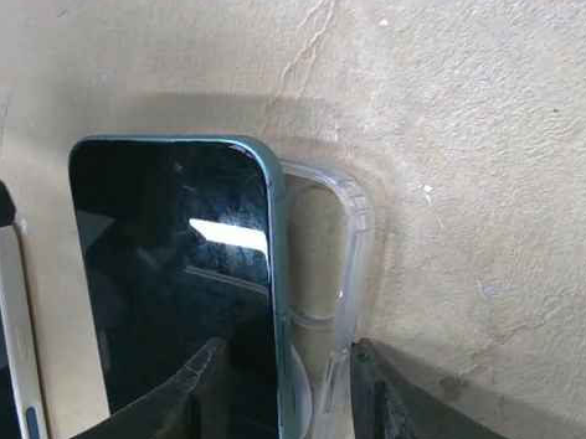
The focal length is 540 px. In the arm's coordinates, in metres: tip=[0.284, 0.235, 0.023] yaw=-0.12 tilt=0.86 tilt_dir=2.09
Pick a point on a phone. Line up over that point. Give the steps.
Phone: at (178, 195)
Where the gripper would land: (289, 348)
Error right in the picture ≈ -0.026 m
Error up in the picture ≈ 0.042 m
Picture right, in the arm's axes = (cos(yaw), sin(yaw)) = (cos(-0.12), sin(-0.12)) = (0.993, -0.120)
Picture up, in the arm's axes = (-sin(yaw), cos(yaw)) = (0.120, 0.993)
Move = error right × picture right + error up × picture up = -0.026 × (0.993, -0.120) + 0.042 × (0.120, 0.993) = (-0.021, 0.045) m
New position = tip + move = (0.284, 0.235) + (-0.021, 0.045) = (0.263, 0.280) m
Length of the move = √((-0.021)² + 0.045²) = 0.050 m
Lined up to begin with (within 0.02 m)? 0.050 ≥ 0.02, so no
